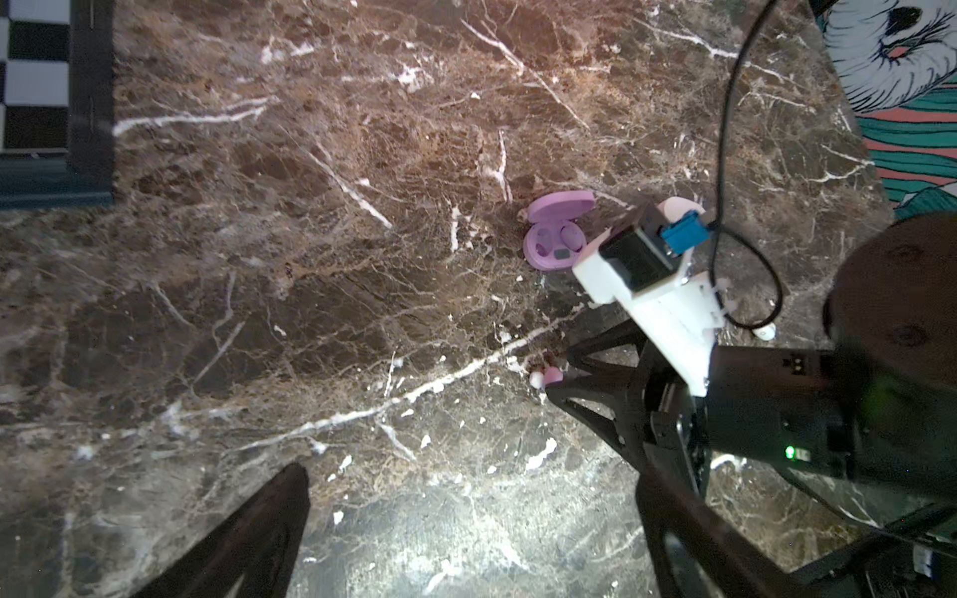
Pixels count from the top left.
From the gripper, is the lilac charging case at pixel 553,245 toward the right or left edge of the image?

right

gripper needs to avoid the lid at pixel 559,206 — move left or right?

left

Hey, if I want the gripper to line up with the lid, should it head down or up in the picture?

up

